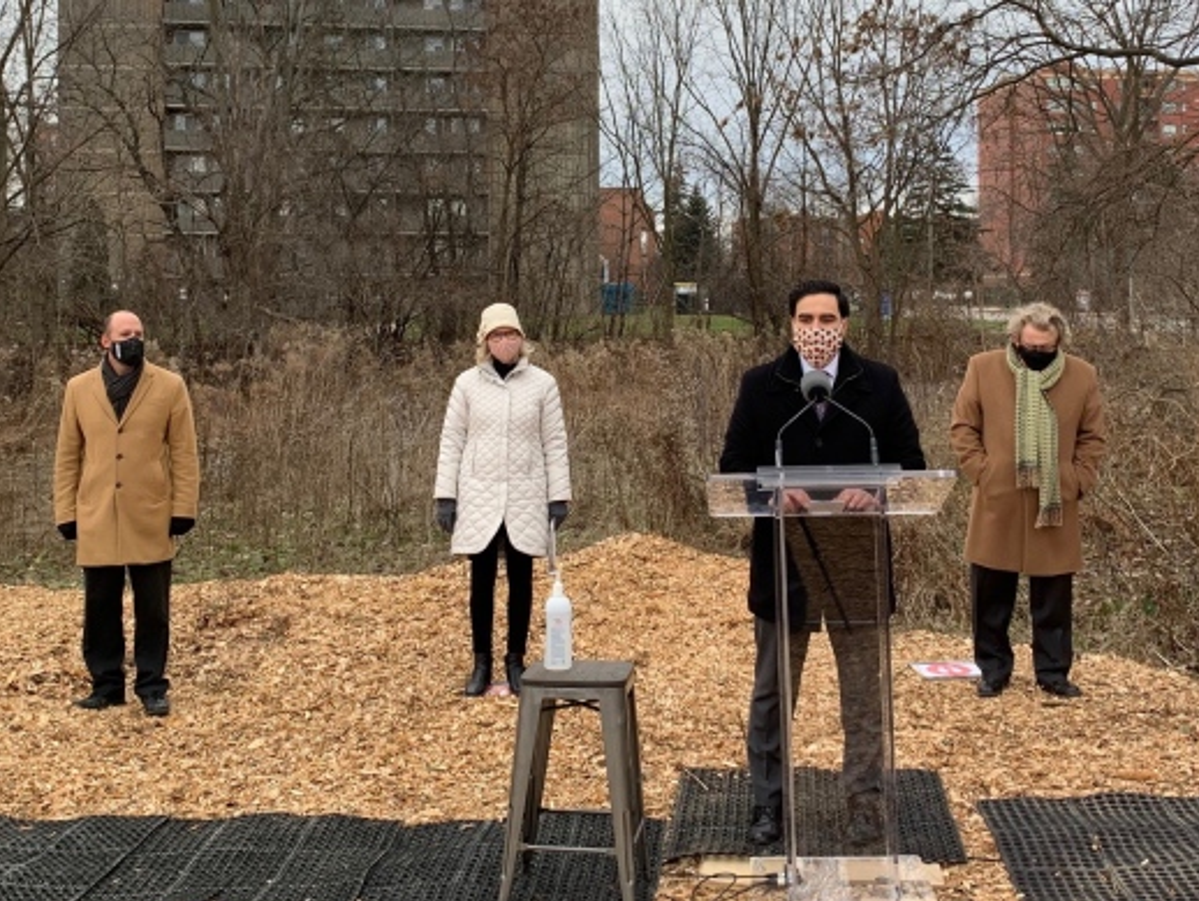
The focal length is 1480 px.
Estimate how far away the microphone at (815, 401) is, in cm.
408.6
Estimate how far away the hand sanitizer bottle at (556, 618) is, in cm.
412.5
